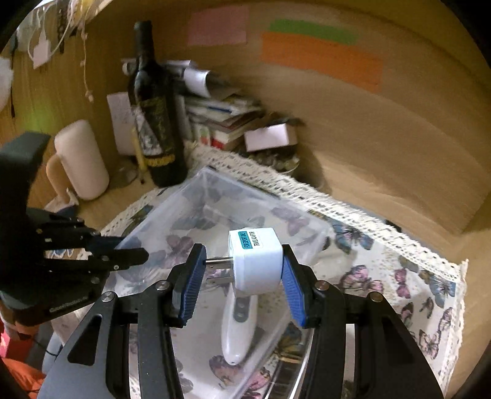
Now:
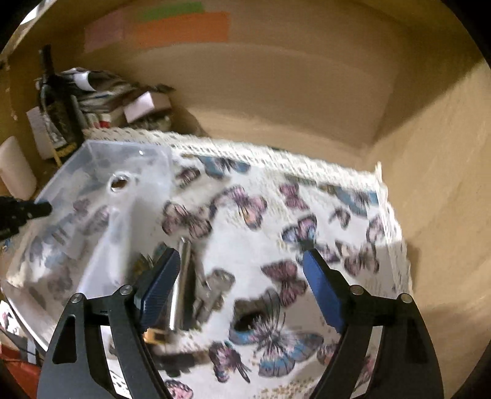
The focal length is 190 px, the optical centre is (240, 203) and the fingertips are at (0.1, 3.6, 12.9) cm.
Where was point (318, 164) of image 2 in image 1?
[424, 251]
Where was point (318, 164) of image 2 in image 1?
[425, 250]
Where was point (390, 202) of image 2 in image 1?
[464, 300]
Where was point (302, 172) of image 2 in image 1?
[410, 255]
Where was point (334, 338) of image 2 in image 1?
out of view
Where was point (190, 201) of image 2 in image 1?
[322, 276]
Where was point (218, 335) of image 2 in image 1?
out of view
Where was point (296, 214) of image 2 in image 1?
[401, 303]
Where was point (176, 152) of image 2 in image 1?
[303, 206]
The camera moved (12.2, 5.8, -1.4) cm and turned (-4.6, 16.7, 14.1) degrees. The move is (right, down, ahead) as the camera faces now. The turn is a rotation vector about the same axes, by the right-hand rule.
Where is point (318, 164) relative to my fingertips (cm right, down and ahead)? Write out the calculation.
Match in image 1: (424, 251)
Lens distortion: too large to triangulate
Depth by eye: about 30.4 cm
Right of the camera: about 13.4 cm
Down from the camera: about -6.7 cm
Offset = (right, down, depth) - fingertips = (13.4, -6.7, 30.4) - (0.1, 3.6, 12.9) = (13.3, -10.3, 17.5) cm
Between the fingers? no
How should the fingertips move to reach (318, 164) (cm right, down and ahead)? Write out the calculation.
Match in image 1: (425, 250)
Lens distortion: too large to triangulate
Depth by eye: about 30.4 cm
Right of the camera: about 13.6 cm
Down from the camera: about -6.8 cm
Offset = (right, down, depth) - fingertips = (13.6, -6.8, 30.4) - (0.1, 3.6, 12.9) = (13.5, -10.4, 17.5) cm
Between the fingers? no
